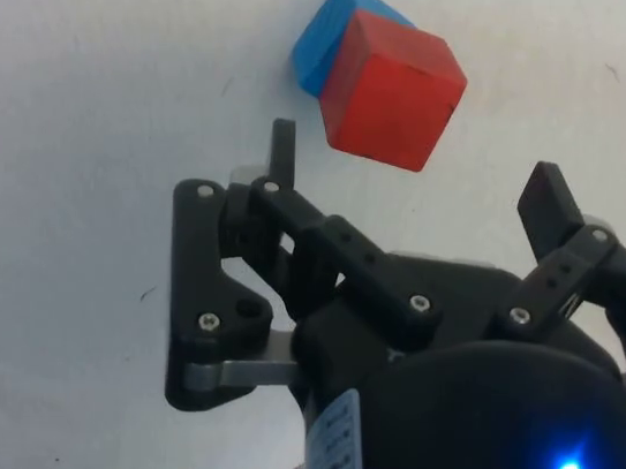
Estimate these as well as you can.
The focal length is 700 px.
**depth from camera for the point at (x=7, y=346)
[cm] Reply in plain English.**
The depth is 52.1 cm.

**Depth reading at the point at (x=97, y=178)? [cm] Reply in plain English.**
43.9 cm or so.

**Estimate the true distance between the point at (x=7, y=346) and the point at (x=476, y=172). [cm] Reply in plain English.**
Best guess: 35.9 cm.

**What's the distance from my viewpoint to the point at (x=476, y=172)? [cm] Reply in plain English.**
Maybe 45.7 cm.

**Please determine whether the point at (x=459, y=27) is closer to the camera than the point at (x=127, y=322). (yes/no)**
Yes.

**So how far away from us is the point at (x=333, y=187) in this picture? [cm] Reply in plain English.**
Roughly 45.6 cm.

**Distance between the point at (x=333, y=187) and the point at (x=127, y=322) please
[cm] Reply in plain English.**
Close to 18.6 cm.

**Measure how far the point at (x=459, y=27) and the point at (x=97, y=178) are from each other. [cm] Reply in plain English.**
That's roughly 23.3 cm.

